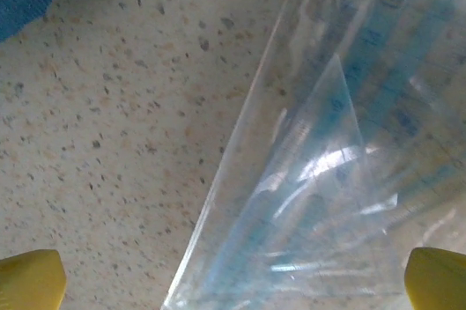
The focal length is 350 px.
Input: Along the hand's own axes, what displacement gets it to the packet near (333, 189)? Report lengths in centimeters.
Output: It needs 3.3 cm right, 0.6 cm up and 2.8 cm forward.
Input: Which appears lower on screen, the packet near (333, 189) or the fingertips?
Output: The fingertips are lower in the shot.
